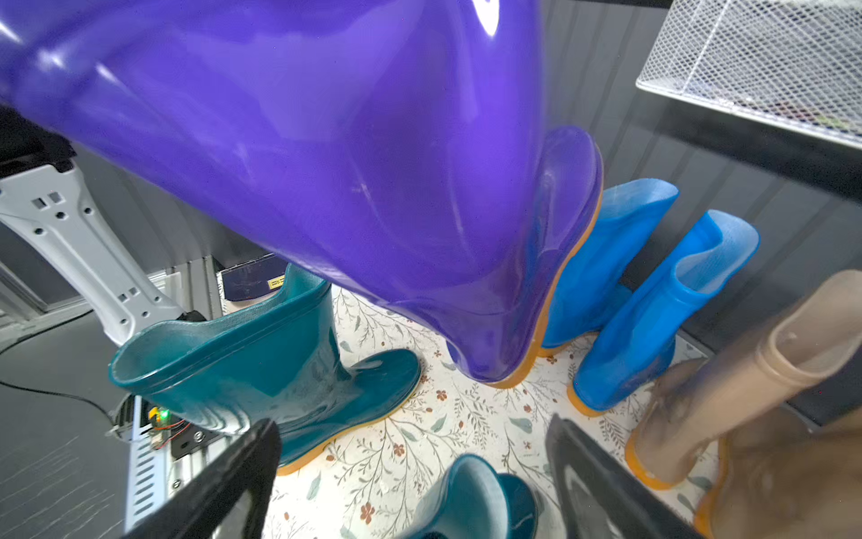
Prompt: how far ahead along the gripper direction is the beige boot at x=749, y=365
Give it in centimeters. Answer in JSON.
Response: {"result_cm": 12.1}

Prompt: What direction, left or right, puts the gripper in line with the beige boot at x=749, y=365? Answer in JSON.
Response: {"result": "right"}

